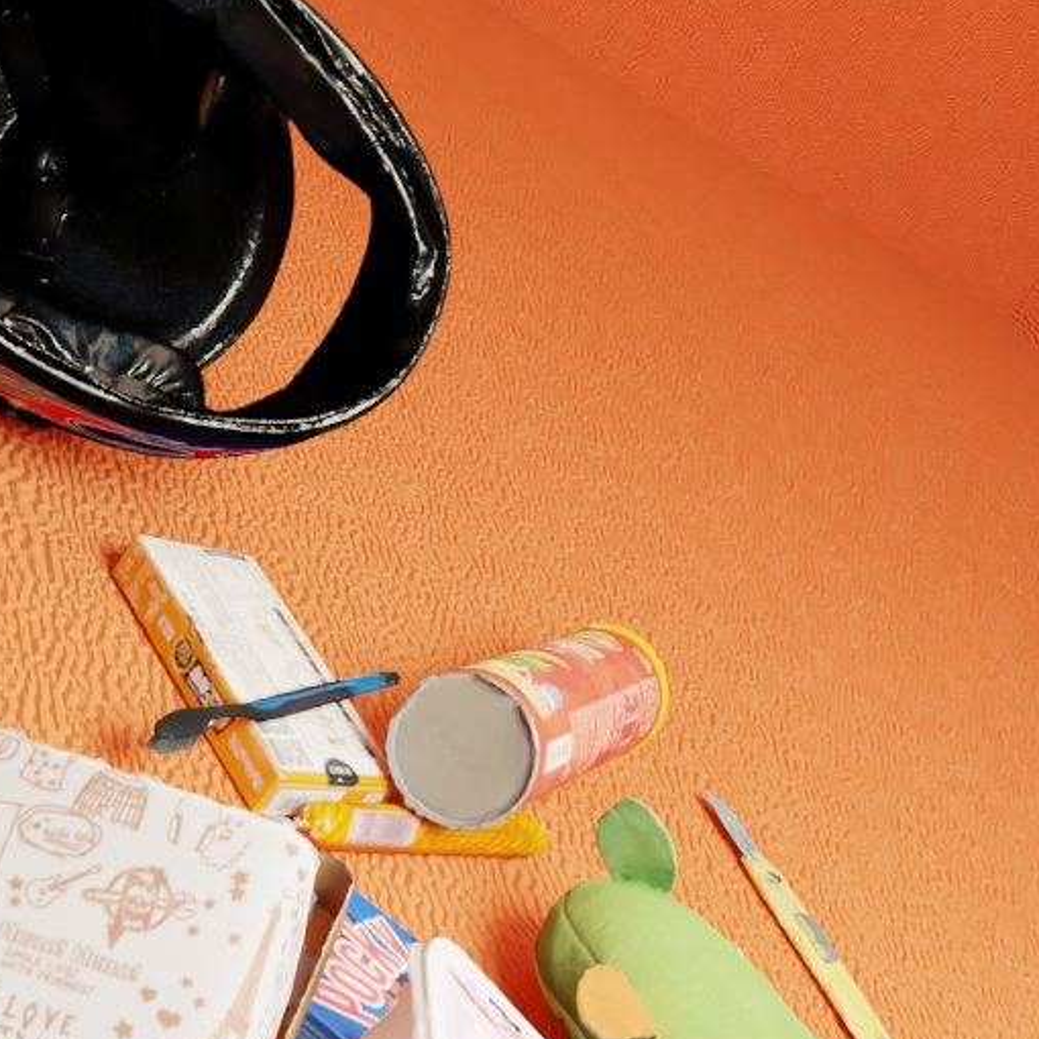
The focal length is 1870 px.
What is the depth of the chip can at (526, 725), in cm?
88.2
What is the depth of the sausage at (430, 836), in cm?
82.5
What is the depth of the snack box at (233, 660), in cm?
83.6
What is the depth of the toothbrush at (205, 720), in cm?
79.3
